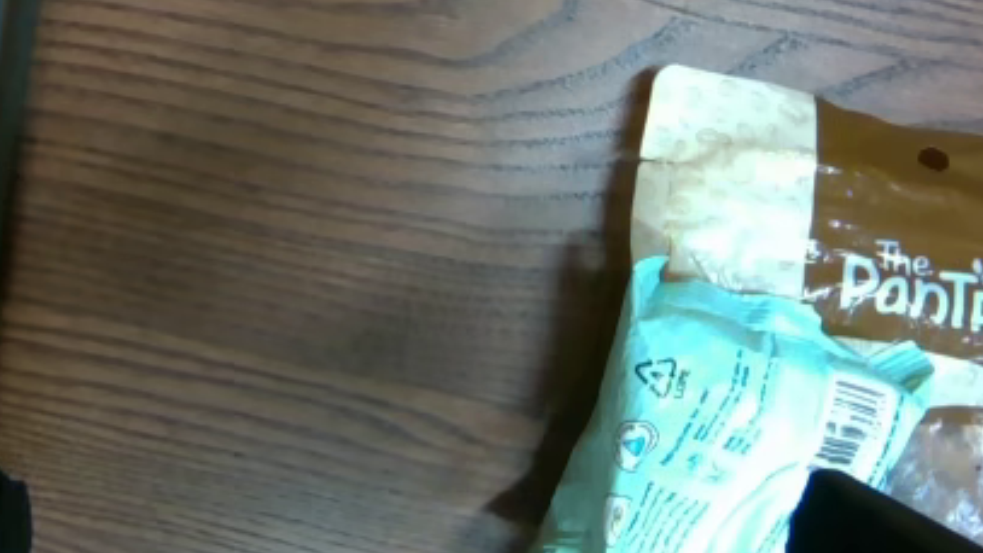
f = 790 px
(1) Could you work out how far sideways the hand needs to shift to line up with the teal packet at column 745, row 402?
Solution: 82 mm right.
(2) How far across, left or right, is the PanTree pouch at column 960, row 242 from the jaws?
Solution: 144 mm right.
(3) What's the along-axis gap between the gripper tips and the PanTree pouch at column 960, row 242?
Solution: Approximately 104 mm.
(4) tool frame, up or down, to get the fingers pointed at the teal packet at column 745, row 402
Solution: Down.
